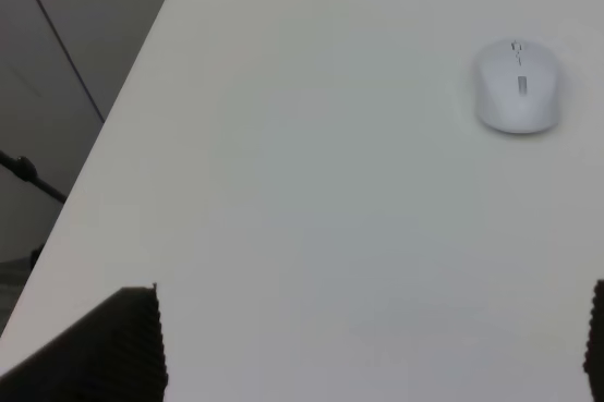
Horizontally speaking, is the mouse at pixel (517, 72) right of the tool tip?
yes
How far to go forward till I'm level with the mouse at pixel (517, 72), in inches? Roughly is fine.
13 in
